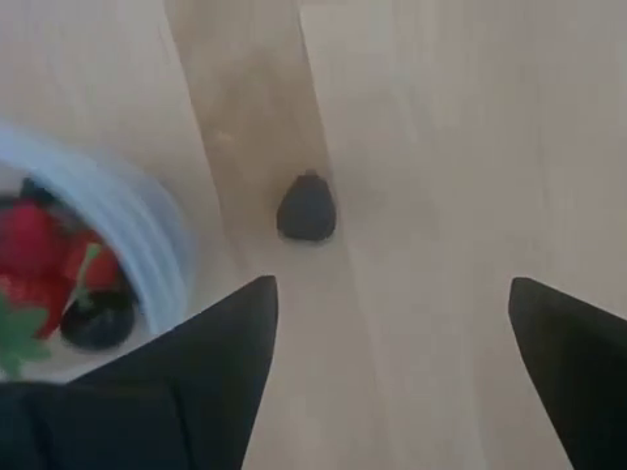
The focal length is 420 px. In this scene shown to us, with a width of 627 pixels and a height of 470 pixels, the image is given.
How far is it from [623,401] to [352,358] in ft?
0.460

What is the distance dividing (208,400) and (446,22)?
0.528 ft

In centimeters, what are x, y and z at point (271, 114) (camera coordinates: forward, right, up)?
(16.8, -1.6, 4.7)

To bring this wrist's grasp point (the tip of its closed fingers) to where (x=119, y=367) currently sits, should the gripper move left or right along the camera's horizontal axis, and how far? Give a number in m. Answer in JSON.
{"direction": "left", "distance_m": 0.048}

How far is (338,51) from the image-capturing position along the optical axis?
0.540ft

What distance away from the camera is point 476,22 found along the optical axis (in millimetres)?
166

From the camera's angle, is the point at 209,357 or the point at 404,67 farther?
the point at 404,67

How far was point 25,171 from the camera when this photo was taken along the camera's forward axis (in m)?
0.166

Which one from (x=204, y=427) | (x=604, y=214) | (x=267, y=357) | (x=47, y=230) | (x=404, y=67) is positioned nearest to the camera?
(x=204, y=427)

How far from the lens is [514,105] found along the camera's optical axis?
0.571 feet

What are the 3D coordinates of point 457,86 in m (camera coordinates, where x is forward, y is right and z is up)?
(0.171, 0.060, 0.061)

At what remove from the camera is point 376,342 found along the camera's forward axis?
0.636 feet

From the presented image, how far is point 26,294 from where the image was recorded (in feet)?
0.465

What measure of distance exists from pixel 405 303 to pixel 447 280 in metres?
0.022

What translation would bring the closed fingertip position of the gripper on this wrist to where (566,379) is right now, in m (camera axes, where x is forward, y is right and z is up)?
(-0.032, 0.029, -0.009)

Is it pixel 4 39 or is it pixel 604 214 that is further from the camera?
pixel 604 214

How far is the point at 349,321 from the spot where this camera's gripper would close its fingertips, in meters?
0.085

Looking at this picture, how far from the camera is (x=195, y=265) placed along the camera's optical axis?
179 millimetres

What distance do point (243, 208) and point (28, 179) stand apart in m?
0.078

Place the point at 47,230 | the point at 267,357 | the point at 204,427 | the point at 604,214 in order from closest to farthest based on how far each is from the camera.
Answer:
1. the point at 204,427
2. the point at 267,357
3. the point at 47,230
4. the point at 604,214

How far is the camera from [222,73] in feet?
0.538

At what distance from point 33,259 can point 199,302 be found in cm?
6.1

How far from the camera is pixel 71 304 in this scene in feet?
0.505

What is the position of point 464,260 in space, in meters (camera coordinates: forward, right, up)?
(0.188, 0.069, -0.012)

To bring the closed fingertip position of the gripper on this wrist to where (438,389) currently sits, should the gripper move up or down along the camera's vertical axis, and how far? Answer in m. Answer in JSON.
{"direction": "down", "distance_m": 0.057}

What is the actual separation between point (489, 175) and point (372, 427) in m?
0.131

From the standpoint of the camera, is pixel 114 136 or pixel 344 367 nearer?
pixel 114 136
